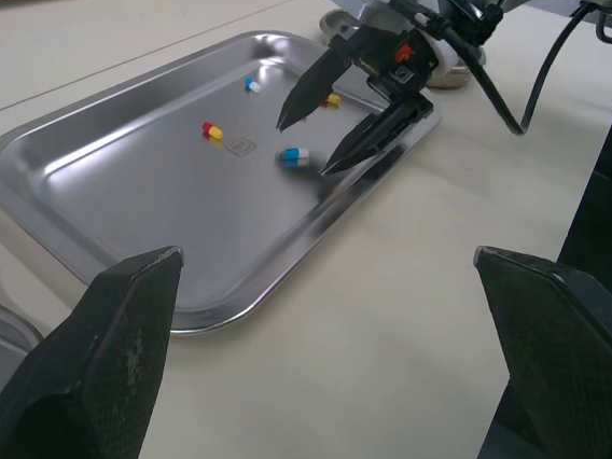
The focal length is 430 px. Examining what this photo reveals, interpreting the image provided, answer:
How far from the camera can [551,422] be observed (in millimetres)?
75

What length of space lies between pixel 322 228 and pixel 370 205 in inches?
2.60

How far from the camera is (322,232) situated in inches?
9.30

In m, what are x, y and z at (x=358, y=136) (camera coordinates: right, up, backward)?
(0.034, 0.061, -0.279)

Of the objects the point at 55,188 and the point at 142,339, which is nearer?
the point at 142,339

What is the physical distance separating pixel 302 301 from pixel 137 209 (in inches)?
4.75

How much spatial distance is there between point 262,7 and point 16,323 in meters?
0.476

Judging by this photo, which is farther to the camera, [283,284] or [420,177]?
[420,177]

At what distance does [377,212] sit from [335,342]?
4.03 inches

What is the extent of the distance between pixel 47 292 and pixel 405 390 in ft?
0.613

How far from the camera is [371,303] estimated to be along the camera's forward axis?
23.8cm

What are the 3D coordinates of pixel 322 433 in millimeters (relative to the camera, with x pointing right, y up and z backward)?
(7, -90, -189)

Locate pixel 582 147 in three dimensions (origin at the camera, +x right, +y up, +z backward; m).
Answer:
(0.244, 0.073, -0.377)

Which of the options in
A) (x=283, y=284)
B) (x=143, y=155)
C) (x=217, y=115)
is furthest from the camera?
(x=217, y=115)

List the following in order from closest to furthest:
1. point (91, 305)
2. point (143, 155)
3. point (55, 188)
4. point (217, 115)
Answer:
point (91, 305)
point (55, 188)
point (143, 155)
point (217, 115)

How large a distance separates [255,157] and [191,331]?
16.2 centimetres

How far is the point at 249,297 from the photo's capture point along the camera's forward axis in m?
0.201

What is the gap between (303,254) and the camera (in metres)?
0.224

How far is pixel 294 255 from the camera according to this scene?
223 mm

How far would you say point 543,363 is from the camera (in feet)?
0.253

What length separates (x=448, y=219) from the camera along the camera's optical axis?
0.958ft

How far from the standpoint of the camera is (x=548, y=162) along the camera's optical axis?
0.355 meters

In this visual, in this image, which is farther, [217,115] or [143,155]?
[217,115]
